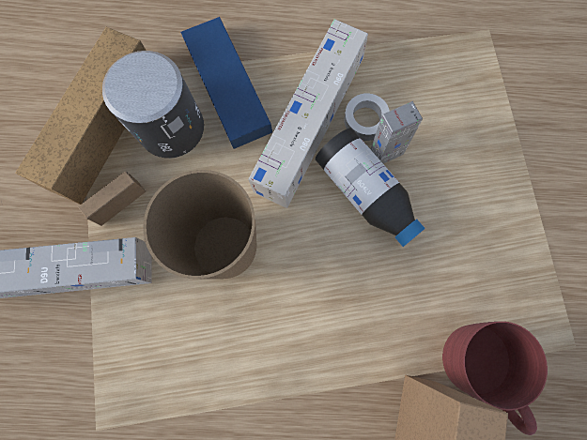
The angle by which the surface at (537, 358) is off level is 89 degrees.
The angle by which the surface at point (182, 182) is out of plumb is 5 degrees.
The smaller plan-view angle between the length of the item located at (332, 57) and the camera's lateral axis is 64 degrees.
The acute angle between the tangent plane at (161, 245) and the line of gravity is 5 degrees.
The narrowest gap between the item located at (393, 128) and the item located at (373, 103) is 0.4 inches.
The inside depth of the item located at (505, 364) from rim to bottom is 3.2 inches.
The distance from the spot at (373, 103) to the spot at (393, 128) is 4.4 inches.
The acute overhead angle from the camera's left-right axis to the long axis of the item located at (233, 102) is 65 degrees.
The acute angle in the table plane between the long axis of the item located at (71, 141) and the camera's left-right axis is 66 degrees.
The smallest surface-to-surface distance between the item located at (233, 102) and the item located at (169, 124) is 0.6 inches.
